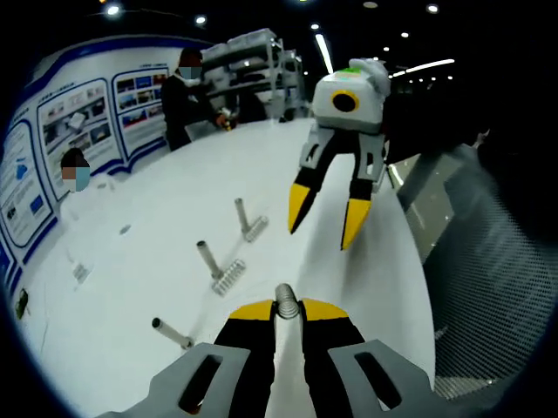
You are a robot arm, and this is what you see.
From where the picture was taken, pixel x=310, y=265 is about 22.6 centimeters away.
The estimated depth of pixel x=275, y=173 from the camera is 47.5 centimeters.
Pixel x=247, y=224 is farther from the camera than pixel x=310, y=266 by 6.1 centimeters.
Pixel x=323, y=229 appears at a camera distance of 27.9 centimeters.
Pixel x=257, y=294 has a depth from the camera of 19.7 centimeters.
